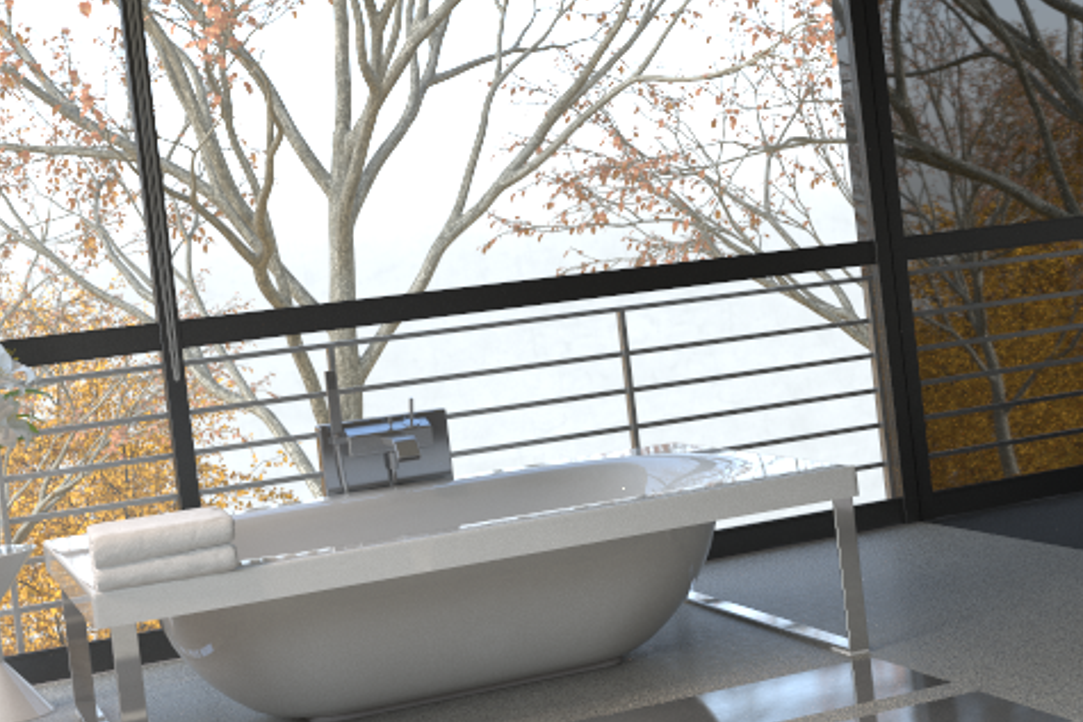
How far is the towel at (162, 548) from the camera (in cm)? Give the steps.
Edge pixels: (89, 559), (234, 536)
True size ≈ 34.7 cm
Size in the image = √((234 - 89)² + (559 - 536)²) = 147 px
Focal length ≈ 2020 px
Depth = focal length · true size / size in the image = 2020 · 34.7 / 147 = 476.8 cm
